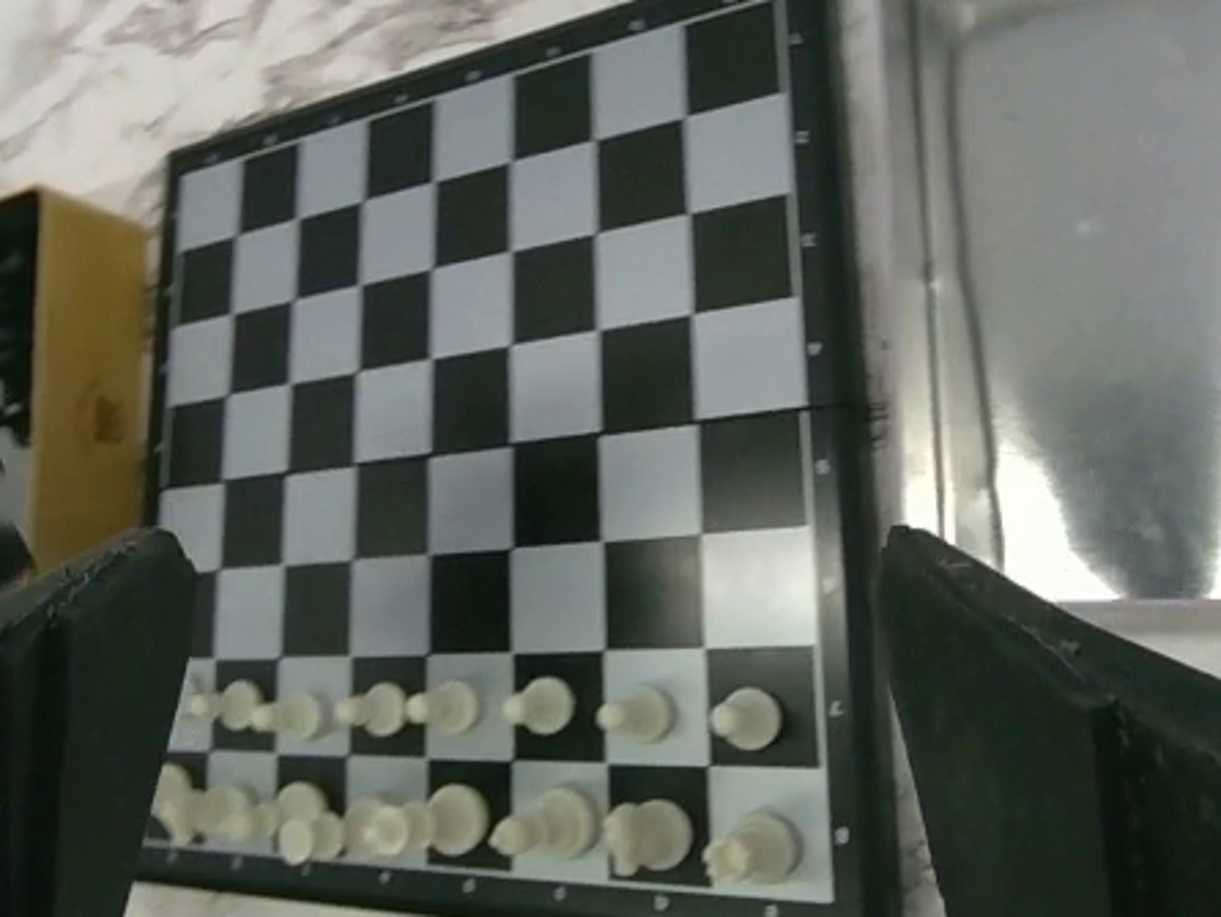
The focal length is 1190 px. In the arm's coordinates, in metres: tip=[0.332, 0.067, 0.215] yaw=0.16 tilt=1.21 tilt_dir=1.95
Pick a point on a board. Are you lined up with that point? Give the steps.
Board: pixel (510, 474)
Spot straight below the gripper: (935, 651)
Offset right in the image ≈ -0.121 m
Offset up in the image ≈ 0.059 m
Image right, in the arm's axes = (cos(yaw), sin(yaw)) = (cos(0.16), sin(0.16)) = (0.987, 0.159)
Image up, in the arm's axes = (-sin(yaw), cos(yaw)) = (-0.159, 0.987)
Move = offset right × image right + offset up × image up = -0.121 × (0.987, 0.159) + 0.059 × (-0.159, 0.987) = (-0.129, 0.039) m
Target = tip + move = (0.332, 0.067) + (-0.129, 0.039) = (0.203, 0.106) m
Distance to move = √((-0.129)² + 0.039²) = 0.135 m
Lined up (within 0.02 m)? 0.135 ≥ 0.02, so no
